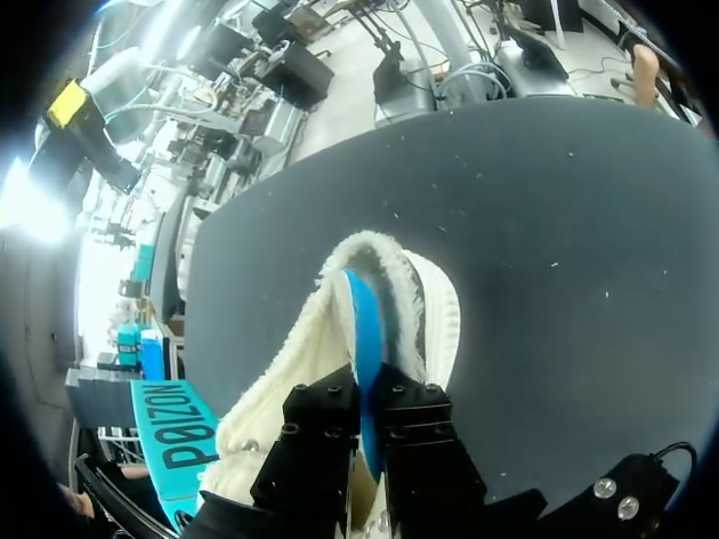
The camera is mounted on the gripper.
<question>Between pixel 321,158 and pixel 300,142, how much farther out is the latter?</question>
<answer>1.370 metres</answer>
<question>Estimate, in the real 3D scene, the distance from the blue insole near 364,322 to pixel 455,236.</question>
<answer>0.084 metres</answer>
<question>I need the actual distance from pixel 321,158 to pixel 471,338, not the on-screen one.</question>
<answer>0.221 metres</answer>
